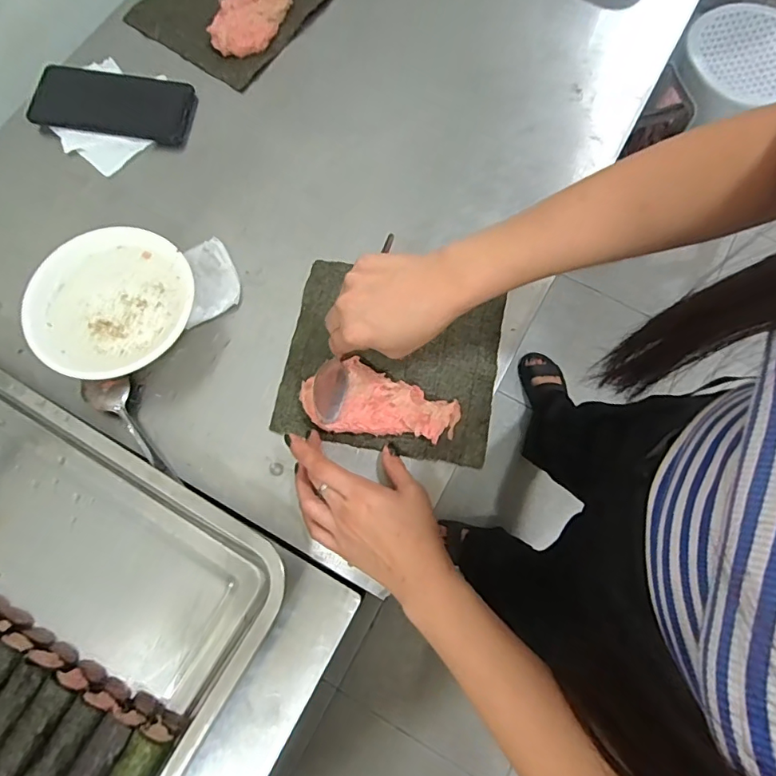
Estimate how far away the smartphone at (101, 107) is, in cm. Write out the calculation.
Edges: (35, 90), (193, 118)
Physical span across the line of sight ≈ 17.6 cm
Span in pixels = sqrt((193 - 35)^2 + (118 - 90)^2) = 160 px
Focal length ≈ 500 px
Distance = focal length * physical span / span in pixels = 500 * 17.6 / 160 = 55.0 cm
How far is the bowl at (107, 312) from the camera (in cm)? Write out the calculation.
Edges: (22, 301), (193, 301)
Physical span across the line of sight ≈ 15.9 cm
Span in pixels = 193 - 22 = 171 px
Distance = focal length * physical span / span in pixels = 500 * 15.9 / 171 = 46.5 cm
